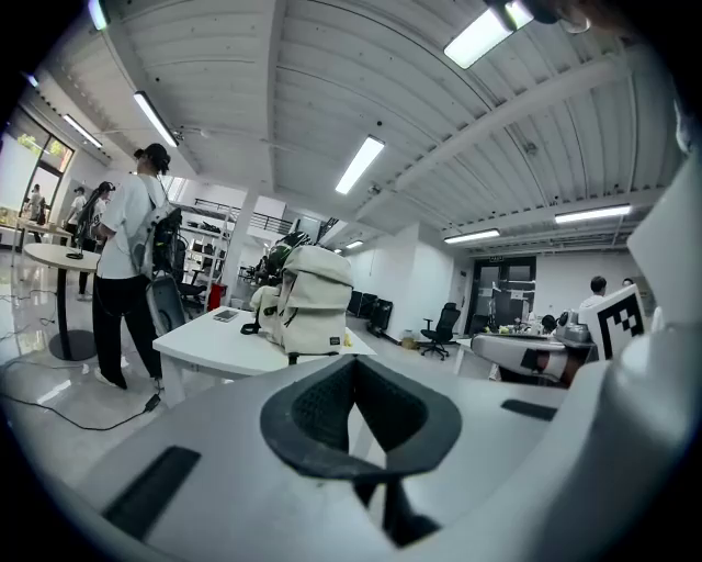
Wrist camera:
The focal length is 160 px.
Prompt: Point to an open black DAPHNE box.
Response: Can't see any open black DAPHNE box

